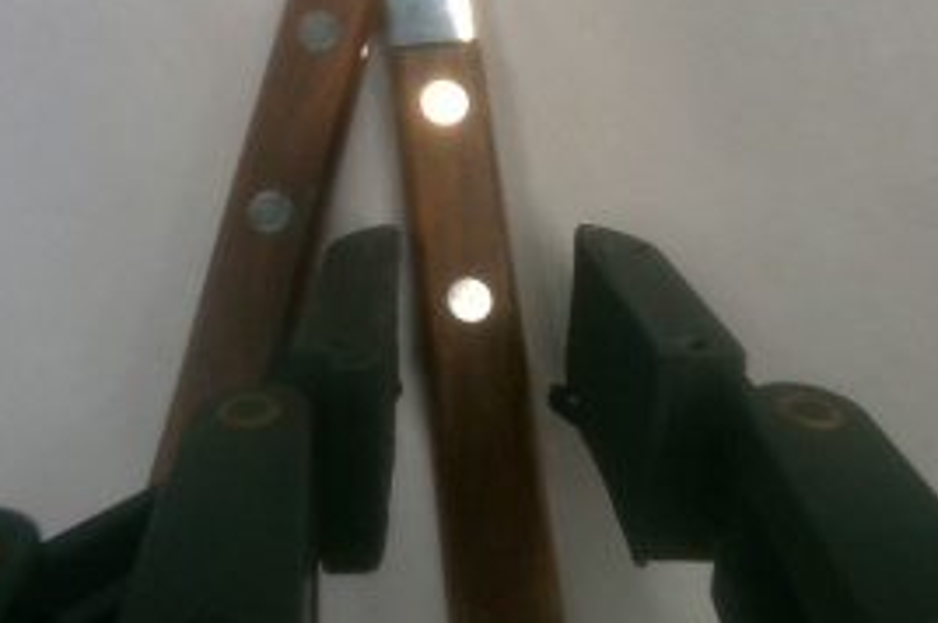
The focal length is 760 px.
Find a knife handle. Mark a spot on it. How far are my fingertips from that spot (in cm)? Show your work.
Where the fingertips would meet: at (478, 293), depth: about 11.2 cm
Knife handle: at (330, 15), depth: about 11.2 cm
Ahead = object depth - fingertip depth = 11.2 - 11.2 = 0.0 cm
Right of the fingertips: about -2.2 cm
Down from the fingertips: about -4.1 cm
Straight-line distance = sqrt(ahead^2 + right^2 + down^2) = sqrt(0.0^2 + (-2.2)^2 + (-4.1)^2) = 4.7 cm
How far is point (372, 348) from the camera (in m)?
0.07
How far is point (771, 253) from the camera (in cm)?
11.5
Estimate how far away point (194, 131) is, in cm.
11.9
